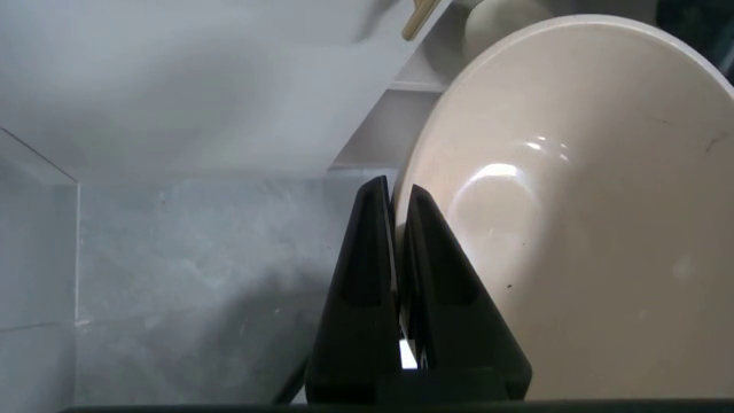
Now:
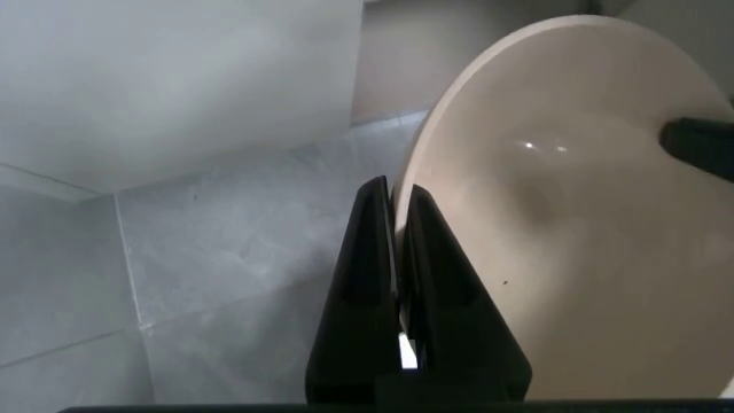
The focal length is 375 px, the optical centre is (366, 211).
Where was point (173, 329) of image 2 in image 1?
[112, 330]
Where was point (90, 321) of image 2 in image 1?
[37, 309]
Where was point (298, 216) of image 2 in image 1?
[259, 238]
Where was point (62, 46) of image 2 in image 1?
[166, 76]
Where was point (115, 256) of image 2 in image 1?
[67, 247]
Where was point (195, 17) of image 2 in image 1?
[271, 78]
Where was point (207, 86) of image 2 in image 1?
[243, 120]
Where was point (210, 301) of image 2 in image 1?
[157, 306]
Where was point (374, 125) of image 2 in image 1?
[340, 171]
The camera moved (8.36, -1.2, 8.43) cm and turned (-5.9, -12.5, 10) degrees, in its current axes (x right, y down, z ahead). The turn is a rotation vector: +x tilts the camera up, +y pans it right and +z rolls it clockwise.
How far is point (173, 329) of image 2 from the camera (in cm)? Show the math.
In image 1: (112, 330)
Lens distortion: small
With the camera's turn undone = (112, 330) rotated by (5.9, 12.5, -10) degrees = (240, 309)
Shift in x = 240 - 173 = 67 px
Pixels from centre = 240 - 366 = -126 px
Depth = (focal length * move right - pixels from centre * move ahead) / shift = (375 * 8.36 - (-126) * 8.43) / 67 = (3135 - (-1062.18)) / 67 = 4197.18 / 67 = 62.6 cm
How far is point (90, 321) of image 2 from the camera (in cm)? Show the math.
In image 1: (37, 309)
Lens distortion: small
With the camera's turn undone = (37, 309) rotated by (5.9, 12.5, -10) degrees = (180, 298)
Shift in x = 180 - 90 = 90 px
Pixels from centre = 180 - 366 = -186 px
Depth = (focal length * move right - pixels from centre * move ahead) / shift = (375 * 8.36 - (-186) * 8.43) / 90 = (3135 - (-1567.98)) / 90 = 4702.98 / 90 = 52.3 cm
